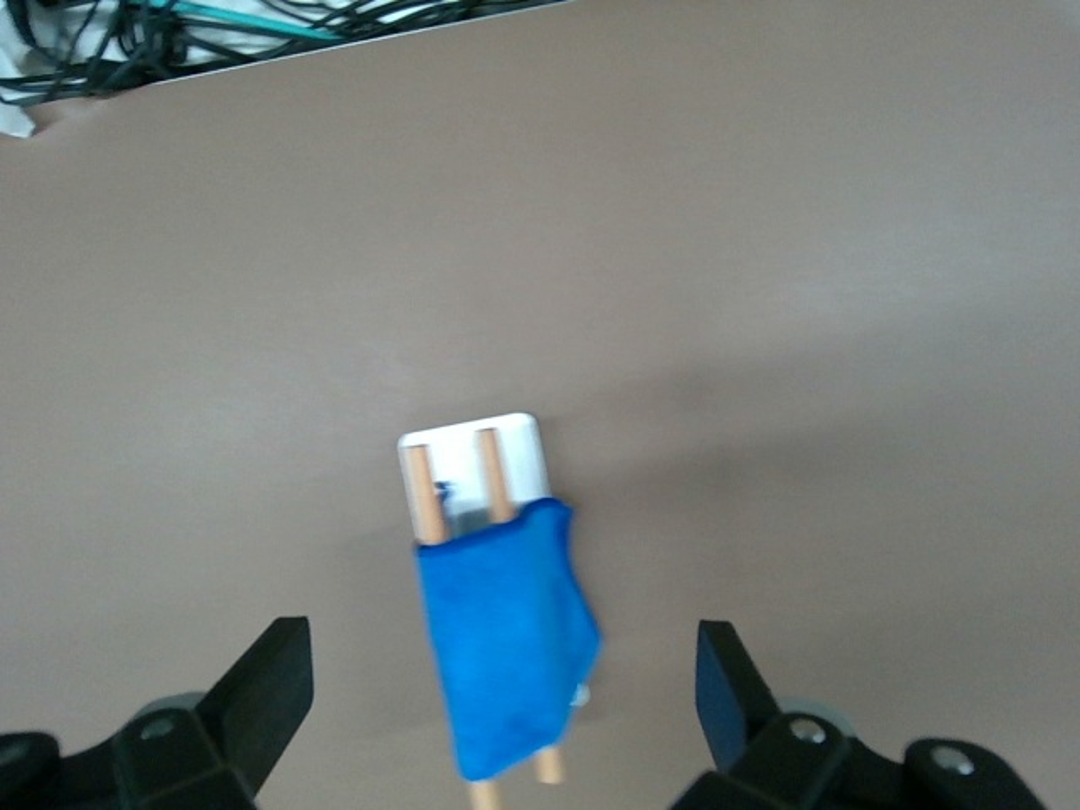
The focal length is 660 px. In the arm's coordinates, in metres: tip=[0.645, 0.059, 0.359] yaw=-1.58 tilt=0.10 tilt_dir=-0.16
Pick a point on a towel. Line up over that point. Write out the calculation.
Towel: pixel (515, 637)
Where the gripper would land: (525, 506)
Offset right in the picture ~ -0.007 m
Offset up in the picture ~ -0.076 m
Picture right, in the arm's axes = (cos(yaw), sin(yaw)) = (cos(-1.58), sin(-1.58)) = (-0.009, -1.000)
Picture up, in the arm's axes = (-sin(yaw), cos(yaw)) = (1.000, -0.009)
Move = offset right * picture right + offset up * picture up = -0.007 * (-0.009, -1.000) + (-0.076) * (1.000, -0.009) = (-0.076, 0.008) m
New position = tip + move = (0.645, 0.059) + (-0.076, 0.008) = (0.569, 0.067) m
Distance to move = sqrt((-0.076)**2 + 0.008**2) = 0.076 m
Lined up to begin with (within 0.02 m)? 0.076 >= 0.02, so no
